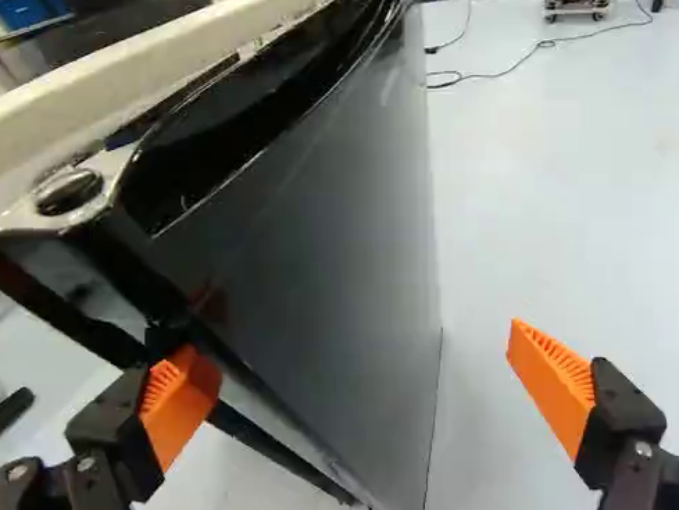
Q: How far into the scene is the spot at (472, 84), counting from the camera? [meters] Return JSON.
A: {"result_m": 1.939}
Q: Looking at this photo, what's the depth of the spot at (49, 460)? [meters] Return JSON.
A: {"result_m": 0.917}
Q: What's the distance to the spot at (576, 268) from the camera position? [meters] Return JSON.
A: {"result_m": 0.895}
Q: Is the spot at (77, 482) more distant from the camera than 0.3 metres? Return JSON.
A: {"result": false}
